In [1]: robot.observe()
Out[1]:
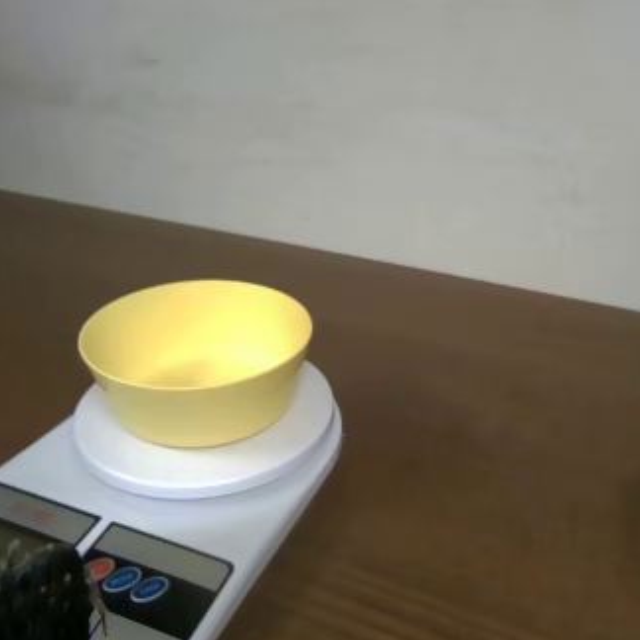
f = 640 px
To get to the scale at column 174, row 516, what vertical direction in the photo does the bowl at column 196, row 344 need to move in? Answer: down
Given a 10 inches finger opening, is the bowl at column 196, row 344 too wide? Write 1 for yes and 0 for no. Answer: 0
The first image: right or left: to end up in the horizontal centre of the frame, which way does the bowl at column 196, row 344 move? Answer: right
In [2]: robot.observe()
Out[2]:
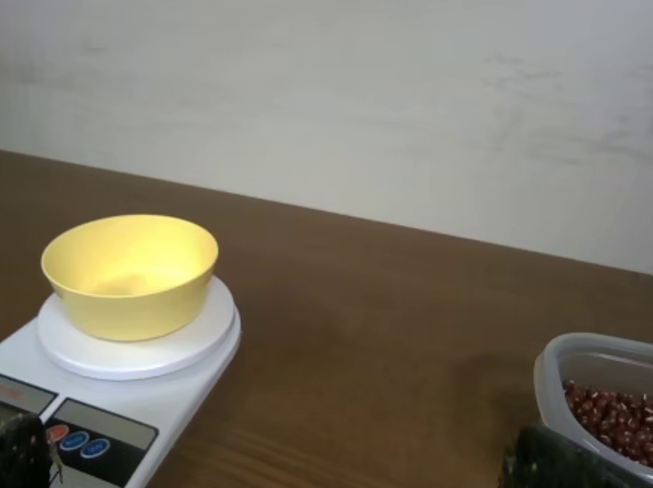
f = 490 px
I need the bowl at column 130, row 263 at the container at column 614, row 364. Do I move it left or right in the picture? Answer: right
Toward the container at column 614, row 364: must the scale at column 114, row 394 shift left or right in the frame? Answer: right
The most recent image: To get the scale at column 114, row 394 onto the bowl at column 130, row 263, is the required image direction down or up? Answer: up
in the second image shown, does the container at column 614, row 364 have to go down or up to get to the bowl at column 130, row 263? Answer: up
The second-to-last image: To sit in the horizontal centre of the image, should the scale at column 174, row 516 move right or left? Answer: right
